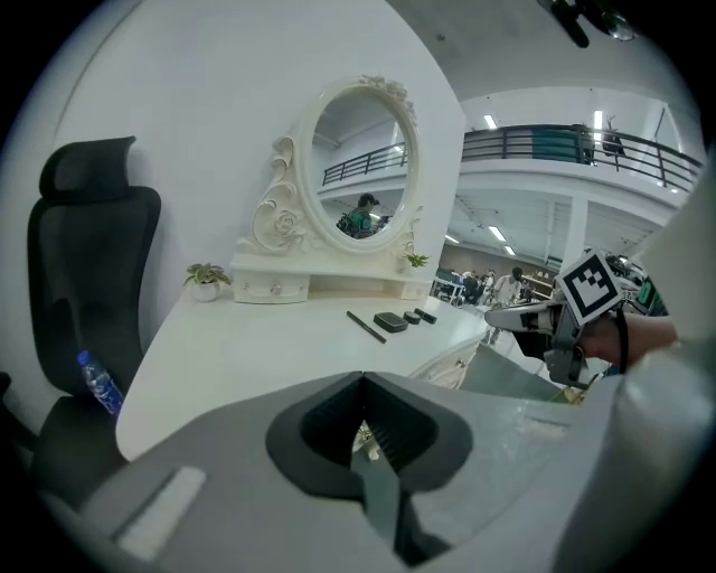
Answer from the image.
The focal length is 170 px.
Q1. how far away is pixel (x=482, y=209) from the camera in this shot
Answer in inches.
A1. 126.1 in

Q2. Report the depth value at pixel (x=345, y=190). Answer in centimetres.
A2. 463.0 cm

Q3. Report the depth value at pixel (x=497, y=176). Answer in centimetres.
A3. 190.4 cm

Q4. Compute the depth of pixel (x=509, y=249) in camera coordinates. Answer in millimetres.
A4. 3842 mm

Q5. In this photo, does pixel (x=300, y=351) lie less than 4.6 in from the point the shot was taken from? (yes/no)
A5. no

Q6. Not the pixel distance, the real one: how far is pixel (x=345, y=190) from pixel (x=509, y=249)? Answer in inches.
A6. 201.4 in

